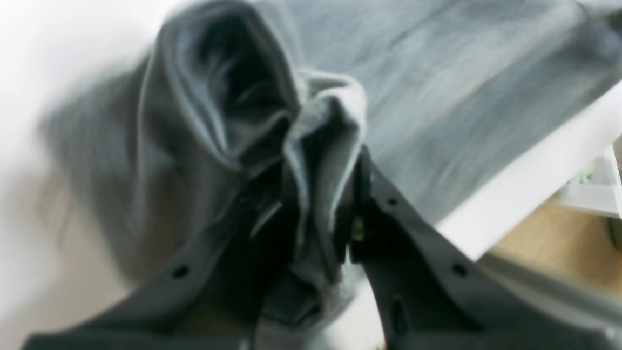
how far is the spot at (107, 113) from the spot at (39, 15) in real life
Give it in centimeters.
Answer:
approx 6.2 cm
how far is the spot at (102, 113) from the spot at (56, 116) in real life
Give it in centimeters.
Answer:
approx 2.4 cm
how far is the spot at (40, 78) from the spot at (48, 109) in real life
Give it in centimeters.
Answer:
approx 1.7 cm
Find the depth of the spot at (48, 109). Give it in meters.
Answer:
The camera is 0.162 m from the spot at (48, 109).
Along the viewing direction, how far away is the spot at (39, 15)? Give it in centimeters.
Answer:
The camera is 15.9 cm from the spot at (39, 15).
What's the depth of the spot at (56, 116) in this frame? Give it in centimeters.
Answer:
It's about 16.3 cm away.
